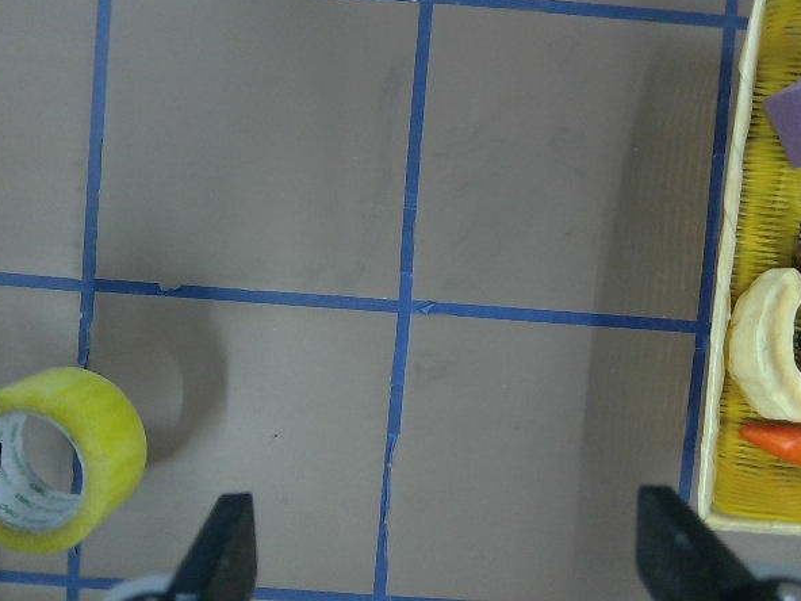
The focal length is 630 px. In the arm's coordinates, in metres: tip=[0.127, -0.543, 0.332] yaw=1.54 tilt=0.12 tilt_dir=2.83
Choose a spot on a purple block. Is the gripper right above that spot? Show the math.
Purple block: at (796, 107)
Spot straight below the gripper: (401, 356)
Offset right in the image: about 0.281 m
Offset up in the image: about 0.176 m
Image right, in the arm's axes = (cos(yaw), sin(yaw)) = (cos(1.54), sin(1.54)) = (0.031, 1.000)
Image up, in the arm's axes = (-sin(yaw), cos(yaw)) = (-1.000, 0.031)
Move = offset right * image right + offset up * image up = 0.281 * (0.031, 1.000) + 0.176 * (-1.000, 0.031) = (-0.167, 0.286) m
Goal = tip + move = (0.127, -0.543) + (-0.167, 0.286) = (-0.040, -0.257) m
Distance to move = sqrt((-0.167)^2 + 0.286^2) = 0.331 m
Lined up (within 0.02 m)? 0.331 >= 0.02, so no
